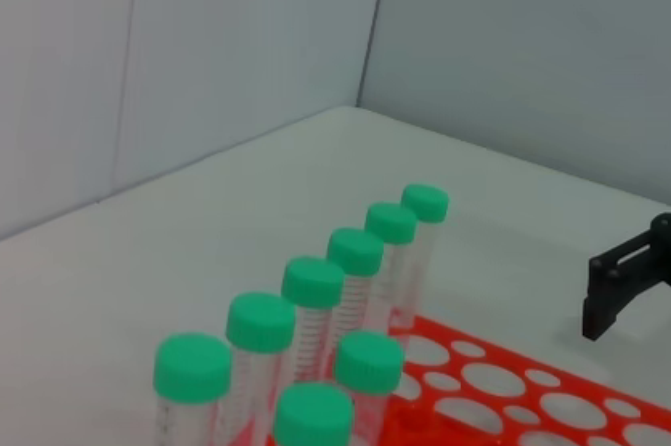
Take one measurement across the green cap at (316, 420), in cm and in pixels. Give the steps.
True span ≈ 2.1 cm
Edge pixels: (275, 415), (353, 426)
Span in the image = √((353 − 275)² + (426 − 415)²) = 79 px
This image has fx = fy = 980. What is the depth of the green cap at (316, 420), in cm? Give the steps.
Distance from the camera = focal length × true span / span in the image = 980 × 2.1 / 79 = 26.1 cm
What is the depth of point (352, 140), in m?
0.852
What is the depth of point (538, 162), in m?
0.926
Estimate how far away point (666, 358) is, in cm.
60.0
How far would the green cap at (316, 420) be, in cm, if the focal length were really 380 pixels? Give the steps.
Distance from the camera = focal length × true span / span in the image = 380 × 2.1 / 79 = 10.1 cm
